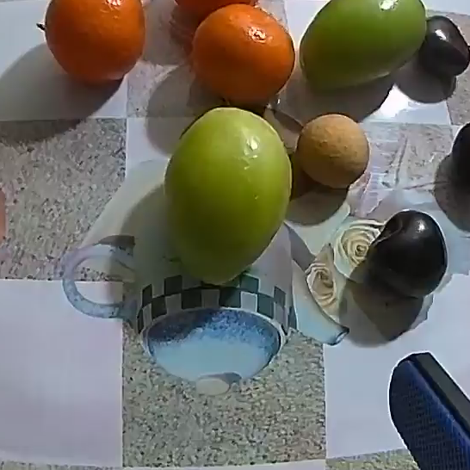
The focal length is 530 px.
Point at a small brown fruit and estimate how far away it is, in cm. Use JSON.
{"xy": [333, 150], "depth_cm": 17.1}
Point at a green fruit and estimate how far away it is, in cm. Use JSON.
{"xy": [226, 194], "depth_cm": 15.2}
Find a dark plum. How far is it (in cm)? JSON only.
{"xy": [408, 252], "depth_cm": 15.8}
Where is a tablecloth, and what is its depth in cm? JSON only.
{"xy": [19, 402], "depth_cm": 16.2}
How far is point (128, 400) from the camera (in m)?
0.163
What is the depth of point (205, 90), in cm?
20.2
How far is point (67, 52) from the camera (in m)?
0.177
